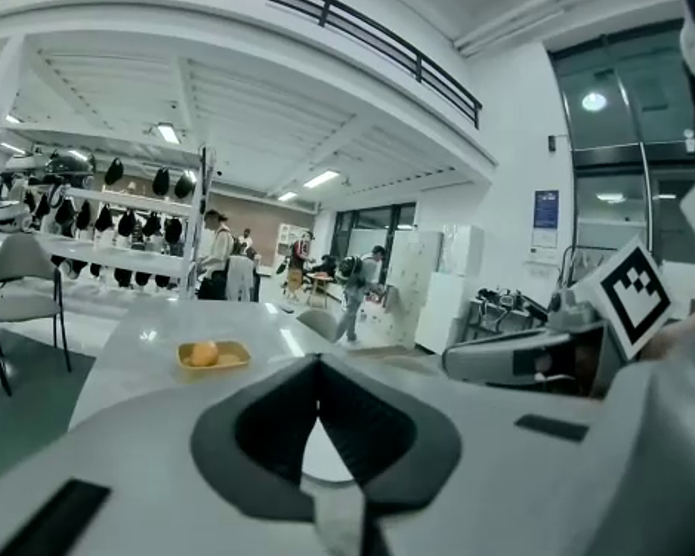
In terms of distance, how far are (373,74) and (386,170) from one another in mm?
2167

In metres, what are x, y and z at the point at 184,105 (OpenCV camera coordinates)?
(-1.750, -1.863, 1.579)

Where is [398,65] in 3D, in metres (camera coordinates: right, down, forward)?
(0.668, -2.304, 1.822)

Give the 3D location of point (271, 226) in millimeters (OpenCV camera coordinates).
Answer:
(-1781, -1185, 4915)

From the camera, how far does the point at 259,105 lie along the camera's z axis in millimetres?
1970

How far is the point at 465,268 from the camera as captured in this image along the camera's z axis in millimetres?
2668

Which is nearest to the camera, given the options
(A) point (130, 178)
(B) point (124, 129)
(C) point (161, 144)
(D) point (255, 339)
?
(D) point (255, 339)

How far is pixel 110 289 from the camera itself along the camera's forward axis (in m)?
1.261

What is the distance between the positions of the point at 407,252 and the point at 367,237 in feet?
5.286

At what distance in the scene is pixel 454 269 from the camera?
2.782 m

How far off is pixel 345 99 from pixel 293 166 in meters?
2.529

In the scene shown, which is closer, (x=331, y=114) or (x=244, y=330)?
(x=244, y=330)

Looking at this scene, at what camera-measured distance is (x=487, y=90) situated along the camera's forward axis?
2483 millimetres

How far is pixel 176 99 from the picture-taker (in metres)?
1.640

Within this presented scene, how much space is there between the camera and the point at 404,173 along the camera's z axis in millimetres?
3610

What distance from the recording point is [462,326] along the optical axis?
2676 millimetres

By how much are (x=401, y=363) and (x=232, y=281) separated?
164.8 cm

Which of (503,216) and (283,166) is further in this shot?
(283,166)

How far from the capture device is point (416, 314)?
10.381ft

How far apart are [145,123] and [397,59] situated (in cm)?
365.3

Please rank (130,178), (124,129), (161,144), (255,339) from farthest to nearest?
1. (130,178)
2. (124,129)
3. (161,144)
4. (255,339)

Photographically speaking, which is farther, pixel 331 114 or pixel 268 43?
pixel 331 114

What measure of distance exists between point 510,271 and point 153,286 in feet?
12.567
